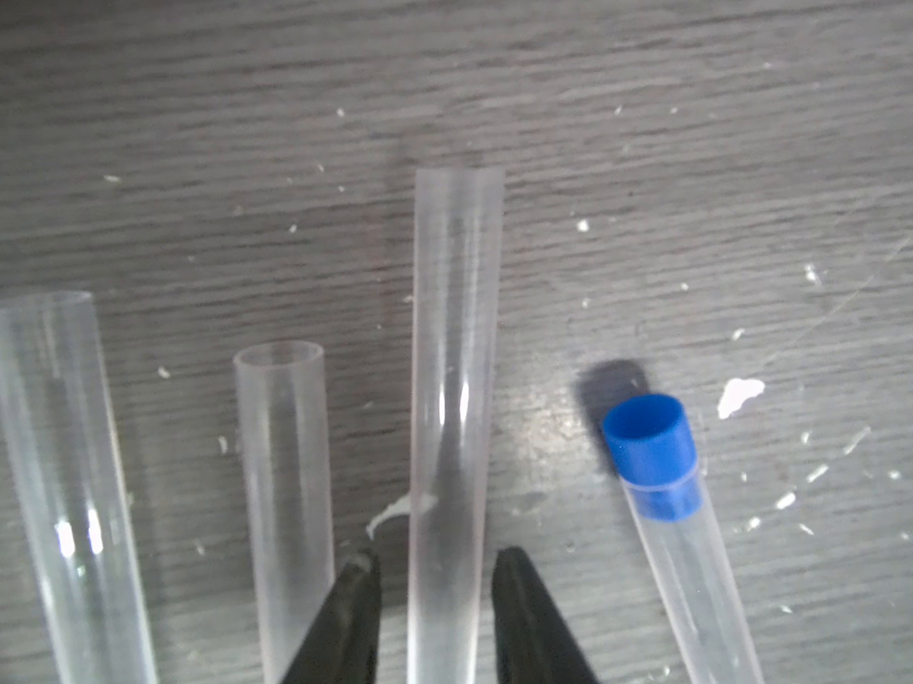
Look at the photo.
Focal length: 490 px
wrist view, how much up or down to line the jaws with the test tube seen at (456, 197) in centimeters? Just the number. Use signs: + is up.

6.4

wrist view, how much up or down to line the jaws with the stubby bright blue plastic stopper in centimeters? Just the number. Use signs: + is up.

2.7

left or right of the gripper, the stubby bright blue plastic stopper?

right

What distance along the pointing axis separates the jaws from the stubby bright blue plastic stopper in centimeters? Just the number.

1.2

Let me know the depth of the test tube seen at (456, 197). Report lengths in centimeters. Just the number.

9.1

